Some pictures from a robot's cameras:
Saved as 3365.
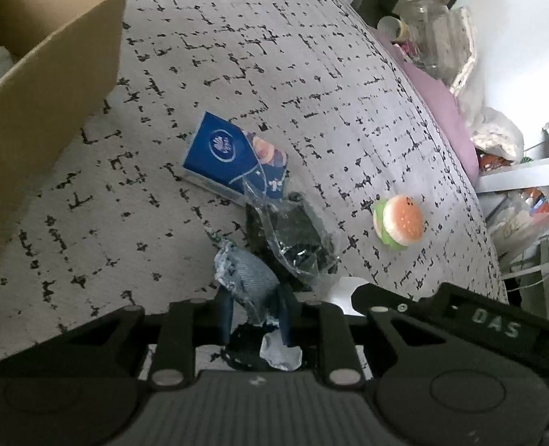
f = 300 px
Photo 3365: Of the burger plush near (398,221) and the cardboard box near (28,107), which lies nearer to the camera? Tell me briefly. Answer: Should be the cardboard box.
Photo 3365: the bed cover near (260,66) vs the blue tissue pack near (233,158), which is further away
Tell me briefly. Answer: Probably the bed cover.
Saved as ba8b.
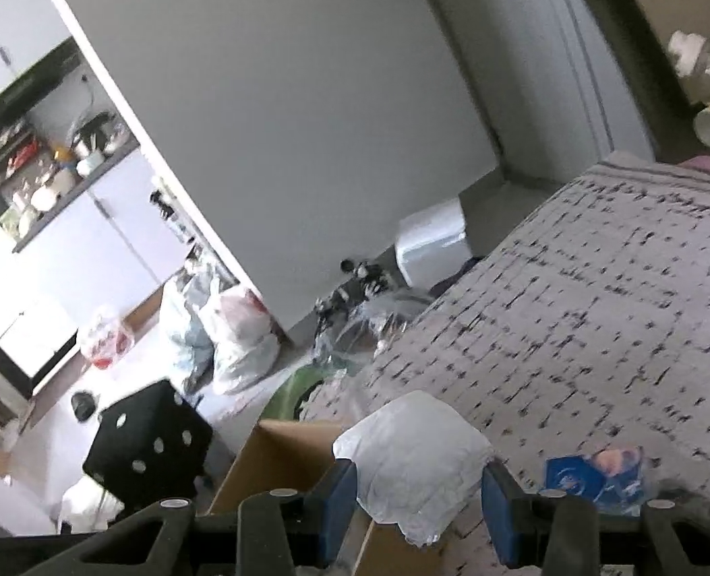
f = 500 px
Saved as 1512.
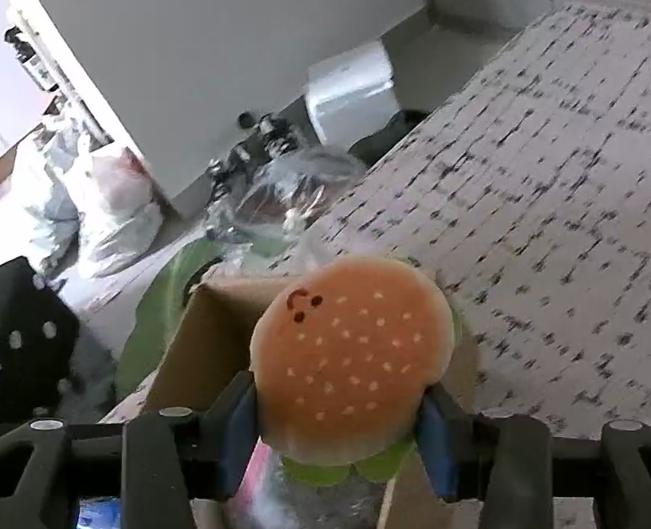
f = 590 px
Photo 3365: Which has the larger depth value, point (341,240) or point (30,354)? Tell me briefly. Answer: Farther: point (341,240)
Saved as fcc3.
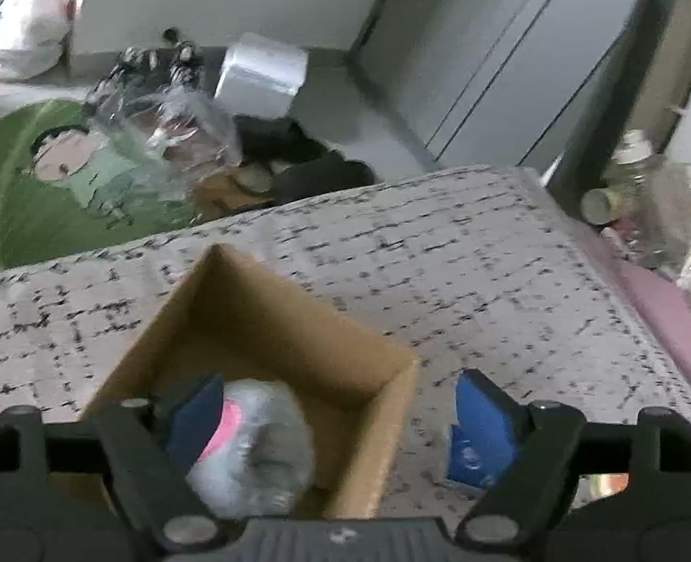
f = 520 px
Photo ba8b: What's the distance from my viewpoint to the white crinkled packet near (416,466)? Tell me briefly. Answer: It's about 5.1 in away.
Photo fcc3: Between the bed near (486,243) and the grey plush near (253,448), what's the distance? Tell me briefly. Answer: Roughly 15.3 in in a straight line.
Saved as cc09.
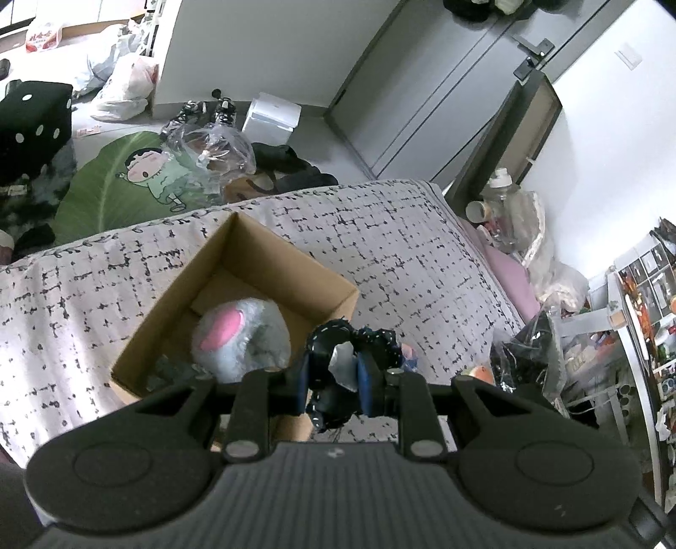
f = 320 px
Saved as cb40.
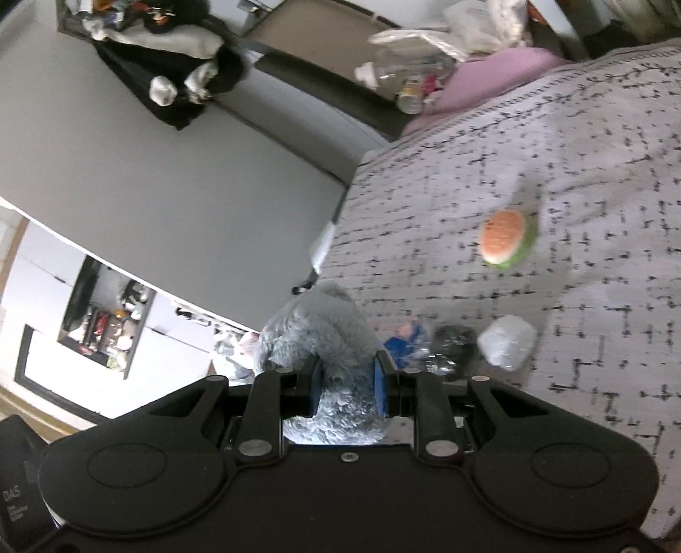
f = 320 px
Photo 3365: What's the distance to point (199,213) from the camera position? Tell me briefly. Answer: About 7.5 in.
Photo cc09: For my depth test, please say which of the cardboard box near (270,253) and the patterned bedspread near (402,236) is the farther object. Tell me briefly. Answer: The patterned bedspread is further.
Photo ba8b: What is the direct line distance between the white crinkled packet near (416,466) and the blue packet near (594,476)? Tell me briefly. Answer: approx 8.7 in
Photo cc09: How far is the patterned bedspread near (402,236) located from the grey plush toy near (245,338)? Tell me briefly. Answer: About 14.5 in.
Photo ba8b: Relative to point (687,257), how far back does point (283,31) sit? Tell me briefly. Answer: Something like 32.6 in.
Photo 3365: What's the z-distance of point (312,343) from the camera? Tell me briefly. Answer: Estimated at 3.9 in.
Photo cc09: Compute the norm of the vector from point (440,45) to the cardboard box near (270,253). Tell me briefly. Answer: 49.0 in
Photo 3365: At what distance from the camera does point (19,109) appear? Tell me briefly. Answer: About 3.1 in from the camera.
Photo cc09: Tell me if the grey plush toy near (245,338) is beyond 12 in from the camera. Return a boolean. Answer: False
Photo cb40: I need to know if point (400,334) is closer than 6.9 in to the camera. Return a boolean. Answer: False
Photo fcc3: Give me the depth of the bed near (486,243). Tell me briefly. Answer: Approximately 22.3 in.
